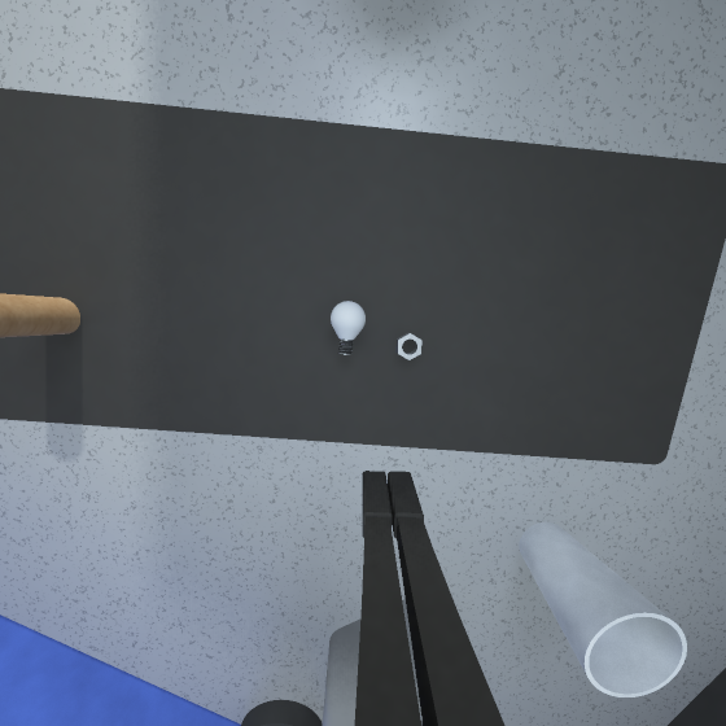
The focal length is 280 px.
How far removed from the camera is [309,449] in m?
0.25

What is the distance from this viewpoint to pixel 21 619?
0.27 m

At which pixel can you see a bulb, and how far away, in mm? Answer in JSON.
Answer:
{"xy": [348, 324], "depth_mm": 207}

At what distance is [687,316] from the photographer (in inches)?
9.33

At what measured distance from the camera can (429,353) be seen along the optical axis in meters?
0.24

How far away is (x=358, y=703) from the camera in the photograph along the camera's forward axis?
3.8 centimetres

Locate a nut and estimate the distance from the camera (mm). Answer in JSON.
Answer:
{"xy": [416, 349], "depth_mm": 228}

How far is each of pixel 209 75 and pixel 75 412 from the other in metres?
0.29

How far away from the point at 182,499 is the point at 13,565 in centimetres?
17.7

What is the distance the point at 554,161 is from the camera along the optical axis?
0.22m

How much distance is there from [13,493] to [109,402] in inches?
5.09

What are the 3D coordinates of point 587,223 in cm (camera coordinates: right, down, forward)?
(18.0, -11.2, 22.4)

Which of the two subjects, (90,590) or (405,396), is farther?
(90,590)

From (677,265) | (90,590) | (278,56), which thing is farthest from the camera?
(90,590)

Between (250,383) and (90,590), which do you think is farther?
(90,590)

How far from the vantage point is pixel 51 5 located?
0.20m

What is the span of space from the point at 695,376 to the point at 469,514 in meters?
0.23

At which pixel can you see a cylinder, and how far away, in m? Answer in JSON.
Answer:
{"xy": [36, 315], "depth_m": 0.196}

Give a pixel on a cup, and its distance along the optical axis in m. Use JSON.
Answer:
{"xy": [599, 606], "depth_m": 0.185}

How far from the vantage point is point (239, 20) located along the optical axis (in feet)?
0.65

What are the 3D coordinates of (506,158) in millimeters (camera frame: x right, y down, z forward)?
(111, -158, 215)
